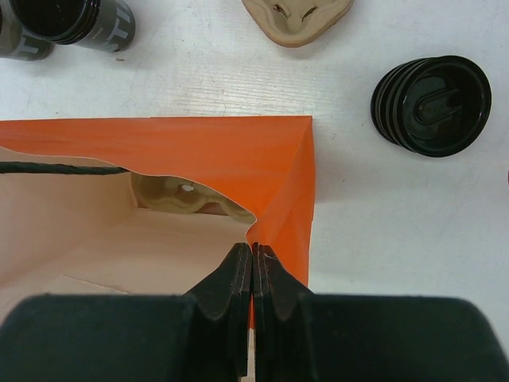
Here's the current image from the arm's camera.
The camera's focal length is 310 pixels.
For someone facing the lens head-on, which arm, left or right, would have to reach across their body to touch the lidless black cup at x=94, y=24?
Left.

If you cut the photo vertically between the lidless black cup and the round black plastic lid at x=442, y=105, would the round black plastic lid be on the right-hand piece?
Yes.

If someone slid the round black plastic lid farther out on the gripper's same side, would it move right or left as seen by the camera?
Right.

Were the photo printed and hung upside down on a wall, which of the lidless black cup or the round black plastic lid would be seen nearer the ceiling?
The round black plastic lid.

